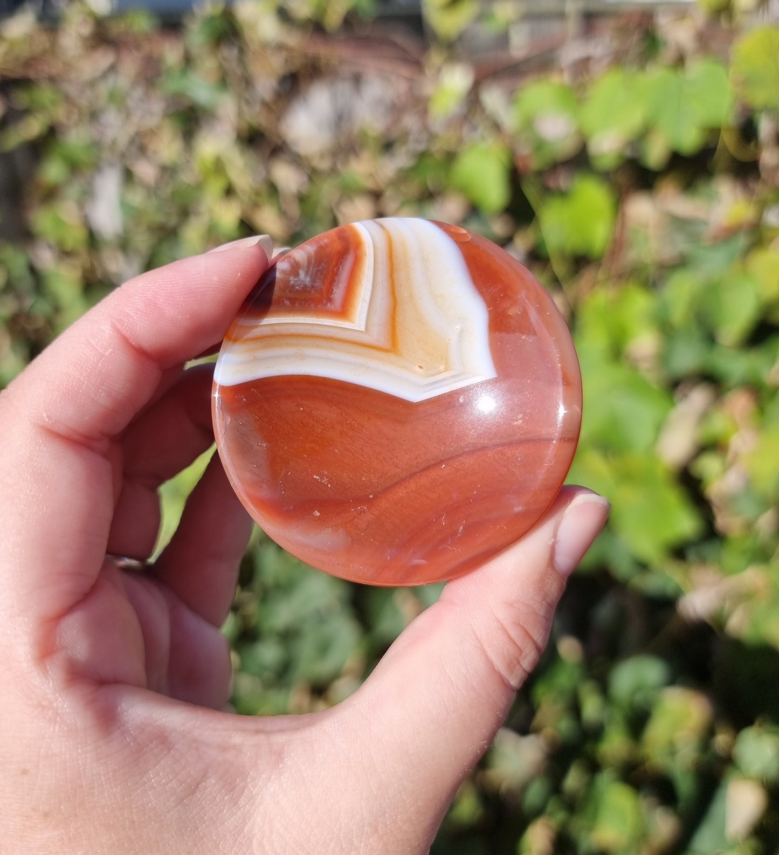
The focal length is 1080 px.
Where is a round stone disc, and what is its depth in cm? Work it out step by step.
Location: (398, 400)
Opposite edges: (246, 505), (549, 297)
Size in pixels = sqrt((549 - 246)**2 + (505 - 297)**2) = 368 px
Physical size ~ 6.1 cm
Depth = focal length * physical size / size in pixels = 1080 * 6.1 / 368 = 17.9 cm
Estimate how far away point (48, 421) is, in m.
0.19
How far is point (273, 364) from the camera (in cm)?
18.2
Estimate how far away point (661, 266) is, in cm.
26.1
